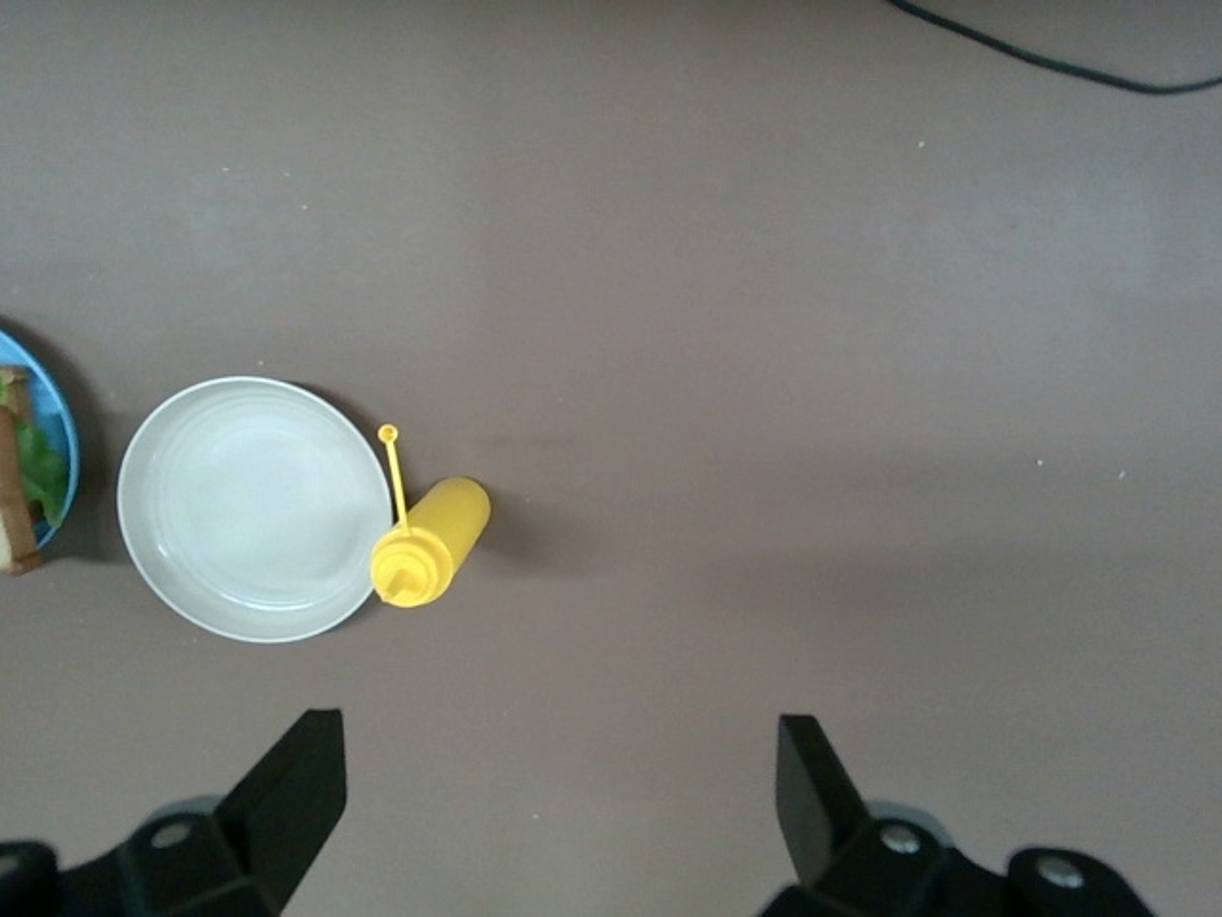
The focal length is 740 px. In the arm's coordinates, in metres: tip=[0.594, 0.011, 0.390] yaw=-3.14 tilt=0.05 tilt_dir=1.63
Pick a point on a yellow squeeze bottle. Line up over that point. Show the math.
Yellow squeeze bottle: pixel (417, 558)
Spot straight below the gripper: (594, 458)
Gap right in the image ≈ -0.095 m
Gap up in the image ≈ -0.032 m
Image right, in the arm's axes = (cos(yaw), sin(yaw)) = (cos(-3.14), sin(-3.14)) = (-1.000, -0.002)
Image up, in the arm's axes = (-sin(yaw), cos(yaw)) = (0.002, -1.000)
Move = gap right * image right + gap up * image up = -0.095 * (-1.000, -0.002) + (-0.032) * (0.002, -1.000) = (0.095, 0.032) m
Target = tip + move = (0.594, 0.011) + (0.095, 0.032) = (0.689, 0.043) m
Length of the move = sqrt(0.095^2 + 0.032^2) = 0.100 m
Lined up before the move (within 0.02 m)? 0.100 >= 0.02, so no
